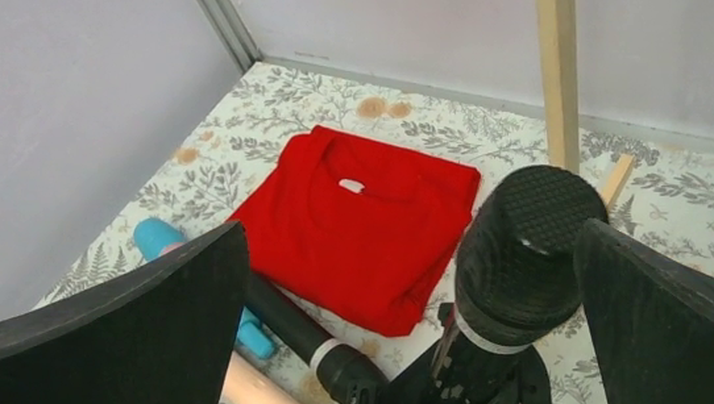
Given 10 cm, is the wooden post near <551, 0> nearer the camera than that? Return a boolean. false
Looking at this photo, what's the depth of point <137, 194>, in cm? 76.7 cm
Camera-wise, the black microphone near <524, 249> or point <407, 184>, which is closer? the black microphone near <524, 249>
How far is point <671, 292> from me, looking through this camera, in cm? 9.0 cm
In the actual world, point <689, 321> is how far from point <261, 388>, in cm? 46.8 cm
What depth would a depth sensor at the camera report for point <261, 388>, in cm? 51.0 cm
depth from camera for point <84, 341>
Report lengths in cm. 8.2 cm
